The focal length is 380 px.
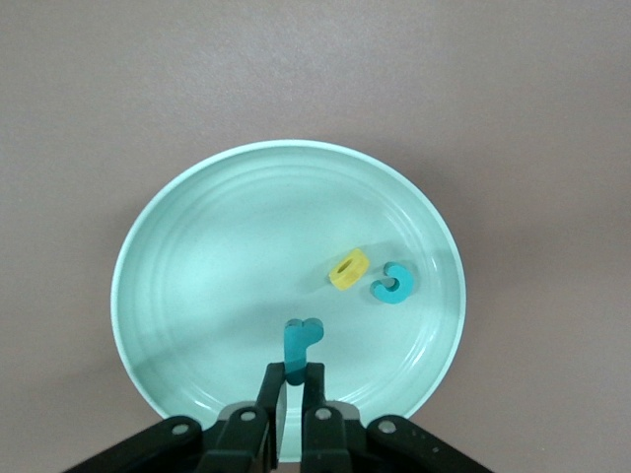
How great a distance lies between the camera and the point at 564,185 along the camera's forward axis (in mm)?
232

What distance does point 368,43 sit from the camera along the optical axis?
202 millimetres

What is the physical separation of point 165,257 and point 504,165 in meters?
0.203

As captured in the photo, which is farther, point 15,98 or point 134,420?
point 134,420

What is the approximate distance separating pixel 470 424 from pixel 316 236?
0.597 ft

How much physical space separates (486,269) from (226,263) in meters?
0.162

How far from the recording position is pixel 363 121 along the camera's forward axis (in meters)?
0.212

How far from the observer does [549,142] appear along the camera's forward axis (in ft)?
0.736

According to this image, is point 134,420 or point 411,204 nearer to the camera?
point 411,204

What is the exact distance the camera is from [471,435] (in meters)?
0.275

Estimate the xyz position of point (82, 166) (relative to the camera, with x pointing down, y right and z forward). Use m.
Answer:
(-0.041, -0.128, 0.205)

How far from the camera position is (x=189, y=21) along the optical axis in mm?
192

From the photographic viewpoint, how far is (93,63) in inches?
7.59

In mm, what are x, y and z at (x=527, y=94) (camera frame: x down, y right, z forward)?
(-84, 119, 216)

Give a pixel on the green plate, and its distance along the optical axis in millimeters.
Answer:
[217,255], 217 millimeters

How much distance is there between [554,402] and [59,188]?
351 millimetres

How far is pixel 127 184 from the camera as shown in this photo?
0.688ft

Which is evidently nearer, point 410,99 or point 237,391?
point 410,99
